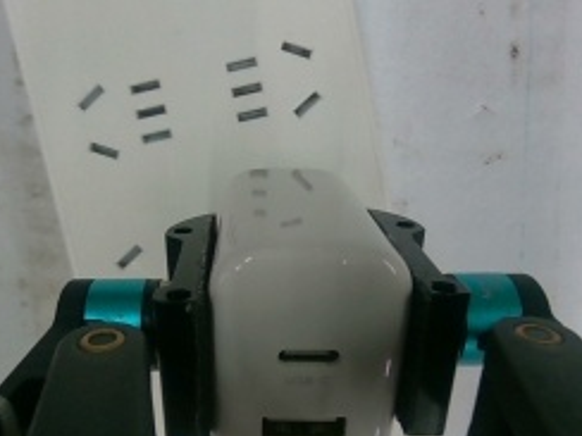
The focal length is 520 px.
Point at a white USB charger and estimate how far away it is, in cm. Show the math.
Position in the image: (308, 346)
Edge pixels: (215, 340), (401, 340)
Size in pixels = 401 - 215 = 186 px
True size ≈ 3.2 cm
Depth = focal length × true size / size in pixels = 520 × 3.2 / 186 = 8.9 cm
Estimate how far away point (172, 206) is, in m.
0.14
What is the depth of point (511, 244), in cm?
16.4
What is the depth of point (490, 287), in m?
0.09
